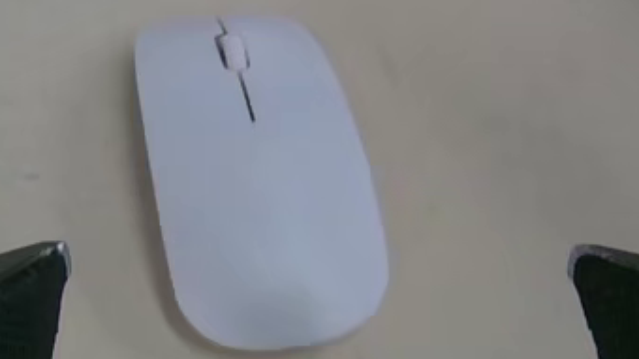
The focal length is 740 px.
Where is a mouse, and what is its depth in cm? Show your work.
Pixel: (264, 187)
Edges: (157, 198), (367, 160)
Apparent span = √((367 − 157)² + (198 − 160)²) = 213 px
True span ≈ 5.5 cm
Depth = focal length × true span / apparent span = 740 × 5.5 / 213 = 19.1 cm
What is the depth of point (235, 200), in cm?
18.9
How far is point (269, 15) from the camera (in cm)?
23.4
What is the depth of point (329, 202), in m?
0.19
